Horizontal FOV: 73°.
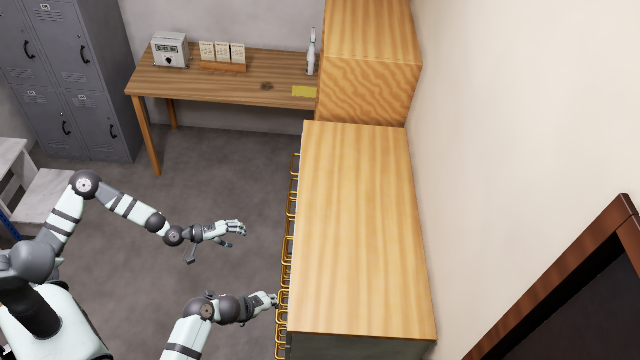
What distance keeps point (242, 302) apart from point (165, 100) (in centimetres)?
253.5

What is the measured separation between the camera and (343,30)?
1.673 metres

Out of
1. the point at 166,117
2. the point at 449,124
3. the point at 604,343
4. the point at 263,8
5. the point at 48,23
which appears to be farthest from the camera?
the point at 166,117

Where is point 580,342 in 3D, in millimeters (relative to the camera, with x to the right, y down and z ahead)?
(375, 234, 627)

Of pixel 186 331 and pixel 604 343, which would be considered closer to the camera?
pixel 604 343

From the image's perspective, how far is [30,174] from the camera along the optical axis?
8.796ft

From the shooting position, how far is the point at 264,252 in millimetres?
2725

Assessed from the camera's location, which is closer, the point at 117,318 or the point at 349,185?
the point at 349,185

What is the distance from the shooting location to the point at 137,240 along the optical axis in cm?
270.4

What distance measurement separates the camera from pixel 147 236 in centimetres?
272.9

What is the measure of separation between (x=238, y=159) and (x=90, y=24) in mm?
1281

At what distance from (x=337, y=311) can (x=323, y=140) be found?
0.687 meters

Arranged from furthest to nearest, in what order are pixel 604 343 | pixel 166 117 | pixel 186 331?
pixel 166 117
pixel 186 331
pixel 604 343

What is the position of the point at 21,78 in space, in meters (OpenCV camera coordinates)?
(-1.753, -0.596, 2.557)

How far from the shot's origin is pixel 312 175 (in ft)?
5.072

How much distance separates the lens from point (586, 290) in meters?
0.623

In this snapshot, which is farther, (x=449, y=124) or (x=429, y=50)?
(x=429, y=50)

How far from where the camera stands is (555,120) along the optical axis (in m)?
0.715

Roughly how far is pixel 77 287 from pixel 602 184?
8.682 ft

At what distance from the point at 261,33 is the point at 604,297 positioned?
257.8 cm

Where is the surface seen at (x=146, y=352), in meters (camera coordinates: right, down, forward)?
(-0.906, 0.901, 2.273)

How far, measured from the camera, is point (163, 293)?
2493mm

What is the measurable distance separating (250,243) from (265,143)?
908mm
